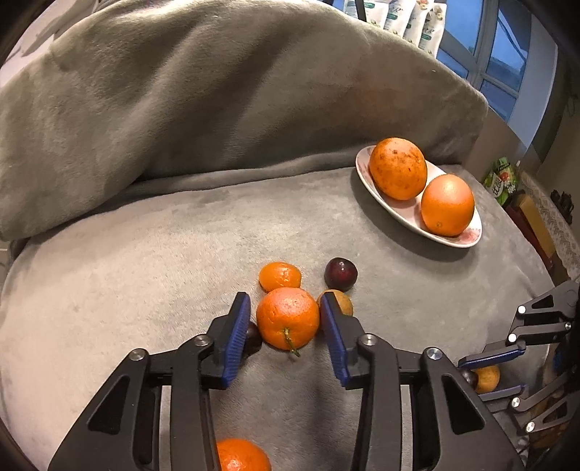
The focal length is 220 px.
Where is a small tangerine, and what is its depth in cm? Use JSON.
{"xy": [280, 276], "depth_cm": 14.0}
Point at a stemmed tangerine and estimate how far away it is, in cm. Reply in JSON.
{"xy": [287, 318], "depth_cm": 11.0}
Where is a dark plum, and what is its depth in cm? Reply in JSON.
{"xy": [340, 274], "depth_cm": 14.9}
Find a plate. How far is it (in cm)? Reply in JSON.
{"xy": [366, 181], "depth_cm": 20.5}
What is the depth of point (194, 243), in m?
0.166
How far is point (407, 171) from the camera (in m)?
0.193
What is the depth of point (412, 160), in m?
0.193
